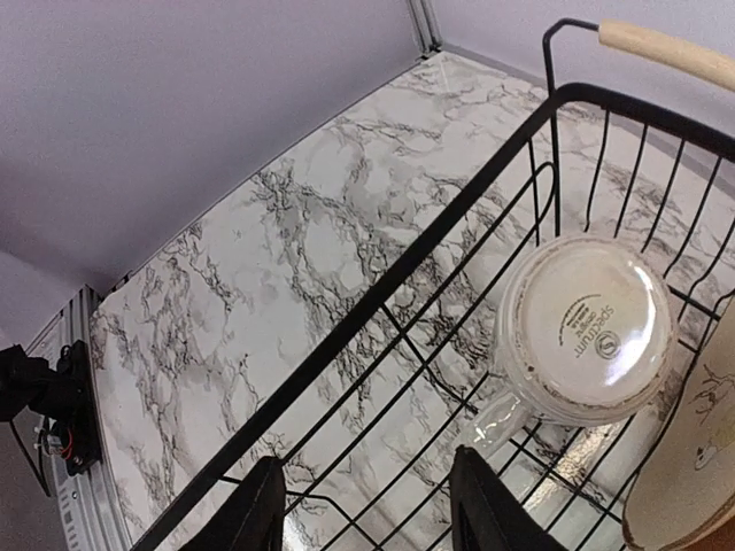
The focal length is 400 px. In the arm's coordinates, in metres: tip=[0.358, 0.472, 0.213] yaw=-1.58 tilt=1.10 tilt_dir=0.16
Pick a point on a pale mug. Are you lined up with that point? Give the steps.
Pale mug: pixel (585, 327)
Going straight down, the gripper lands at: (451, 494)
Gap right in the image ≈ 0.080 m
Gap up in the image ≈ 0.053 m
Image right, in the arm's axes = (cos(yaw), sin(yaw)) = (cos(-1.58), sin(-1.58)) = (-0.009, -1.000)
Image up, in the arm's axes = (-sin(yaw), cos(yaw)) = (1.000, -0.009)
Move = gap right × image right + gap up × image up = 0.080 × (-0.009, -1.000) + 0.053 × (1.000, -0.009) = (0.052, -0.080) m
New position = tip + move = (0.358, 0.472) + (0.052, -0.080) = (0.410, 0.392) m
Length of the move = √(0.052² + (-0.080)²) = 0.095 m
Lined up (within 0.02 m)? 0.095 ≥ 0.02, so no
